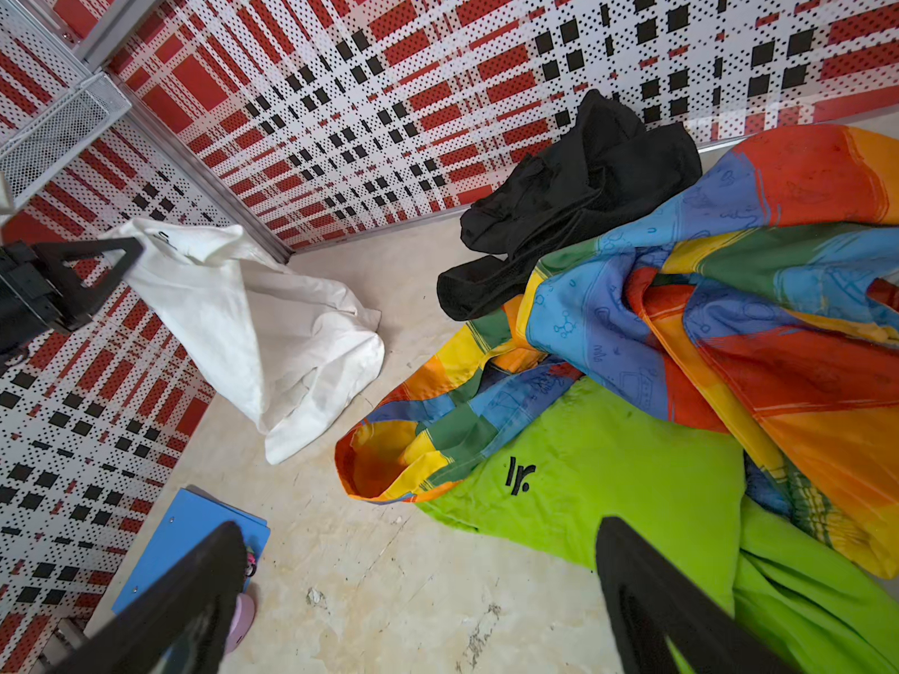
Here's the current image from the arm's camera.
If this photo were printed and then turned round through a half circle, which side would the lime-green garment at 614,461 be on, right or left? left
Which side of the rainbow patchwork cloth at 761,312 do I nudge, right or left, so it ends up farther from the middle of the image? left
